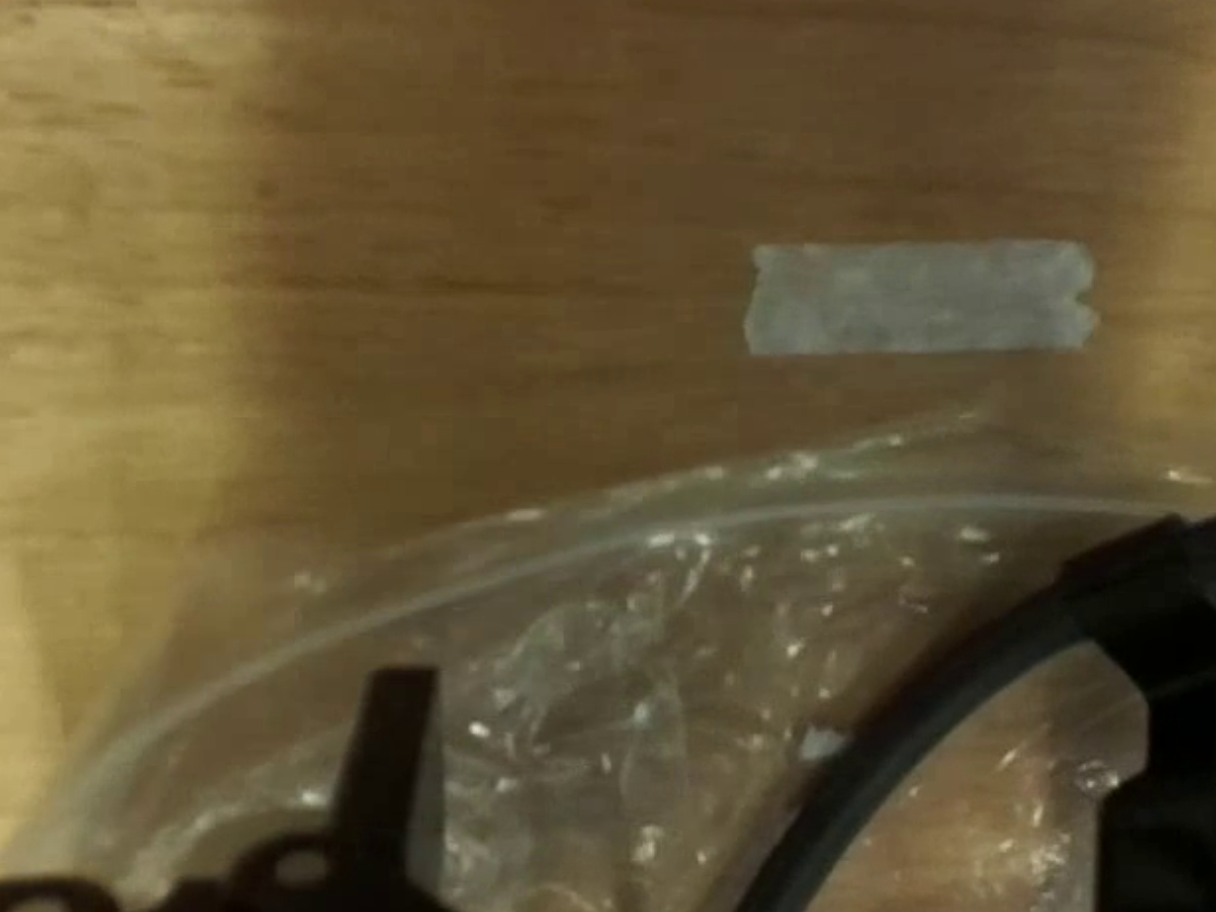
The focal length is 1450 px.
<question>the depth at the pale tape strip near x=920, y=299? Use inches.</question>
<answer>About 6.7 in.</answer>
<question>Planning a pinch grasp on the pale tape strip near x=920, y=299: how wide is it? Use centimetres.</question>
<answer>Roughly 1.3 cm.</answer>
